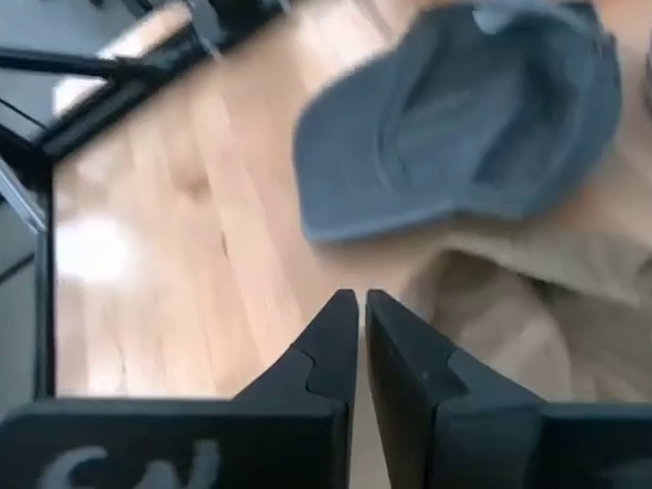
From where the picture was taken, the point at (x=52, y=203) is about 61.7 centimetres away.
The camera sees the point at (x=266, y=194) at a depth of 44.8 centimetres.
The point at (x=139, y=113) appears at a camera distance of 61.8 centimetres.
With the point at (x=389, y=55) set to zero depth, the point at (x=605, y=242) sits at -10.4 centimetres.
